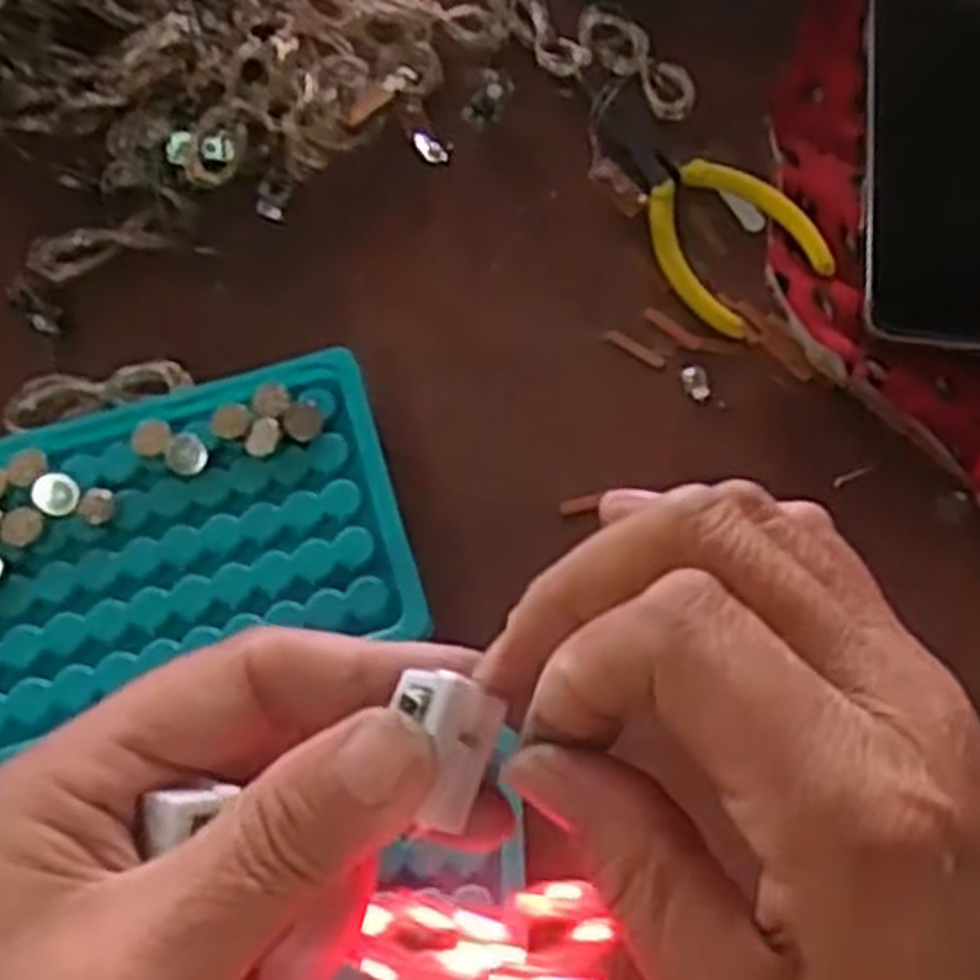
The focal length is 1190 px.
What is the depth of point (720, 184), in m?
0.406
